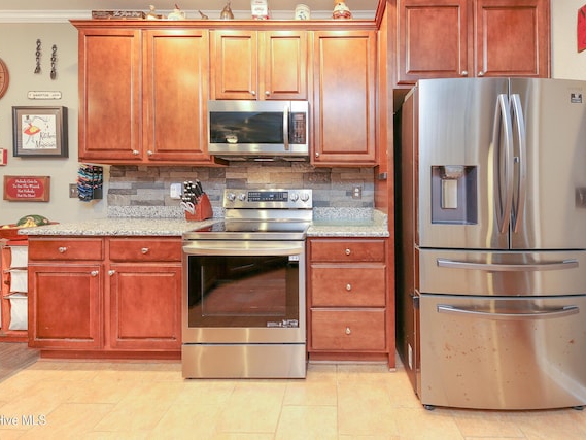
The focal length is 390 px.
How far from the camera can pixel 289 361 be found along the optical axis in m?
2.25

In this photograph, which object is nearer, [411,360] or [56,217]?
[411,360]

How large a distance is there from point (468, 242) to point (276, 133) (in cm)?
139

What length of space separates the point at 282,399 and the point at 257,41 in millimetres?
2288

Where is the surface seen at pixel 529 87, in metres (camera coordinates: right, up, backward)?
(1.13, 0.64, -1.88)

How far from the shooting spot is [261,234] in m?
2.22

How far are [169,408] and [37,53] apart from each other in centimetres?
292

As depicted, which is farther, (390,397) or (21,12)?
(21,12)

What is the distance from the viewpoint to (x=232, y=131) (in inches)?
103

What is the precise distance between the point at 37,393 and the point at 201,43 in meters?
2.38

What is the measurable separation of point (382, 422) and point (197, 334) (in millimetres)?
1110

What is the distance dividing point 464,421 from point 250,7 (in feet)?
10.00

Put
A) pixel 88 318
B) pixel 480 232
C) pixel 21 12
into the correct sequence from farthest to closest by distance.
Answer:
pixel 21 12
pixel 88 318
pixel 480 232

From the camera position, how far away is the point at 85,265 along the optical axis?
7.70 feet

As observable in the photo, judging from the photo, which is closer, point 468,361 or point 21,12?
point 468,361

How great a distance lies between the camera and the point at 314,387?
2160 mm

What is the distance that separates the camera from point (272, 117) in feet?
8.56

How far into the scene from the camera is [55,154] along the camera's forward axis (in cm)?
304

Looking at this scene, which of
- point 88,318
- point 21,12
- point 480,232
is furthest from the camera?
point 21,12

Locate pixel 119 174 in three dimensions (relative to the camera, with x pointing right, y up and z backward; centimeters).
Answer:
(-139, 36, -306)

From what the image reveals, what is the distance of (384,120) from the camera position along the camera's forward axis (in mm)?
2455

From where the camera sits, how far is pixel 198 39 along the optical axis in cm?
268

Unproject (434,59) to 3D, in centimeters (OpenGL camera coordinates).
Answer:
(83, 95, -230)
